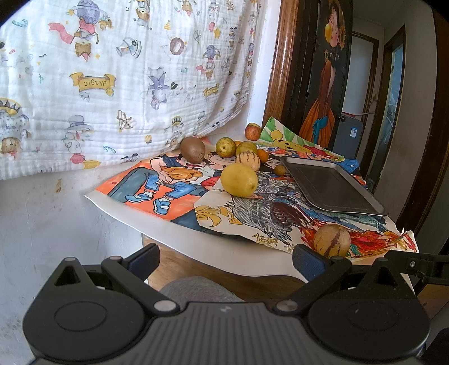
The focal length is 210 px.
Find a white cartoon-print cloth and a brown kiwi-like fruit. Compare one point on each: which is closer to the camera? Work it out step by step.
White cartoon-print cloth: at (102, 82), depth ≈ 21.1 cm
Brown kiwi-like fruit: at (192, 147), depth ≈ 43.2 cm
Comparison: 21.1 < 43.2
Answer: white cartoon-print cloth
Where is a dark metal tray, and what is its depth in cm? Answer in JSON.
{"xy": [325, 184], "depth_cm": 46.7}
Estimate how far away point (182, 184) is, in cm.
34.9
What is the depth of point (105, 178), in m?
0.306
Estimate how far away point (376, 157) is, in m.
2.051
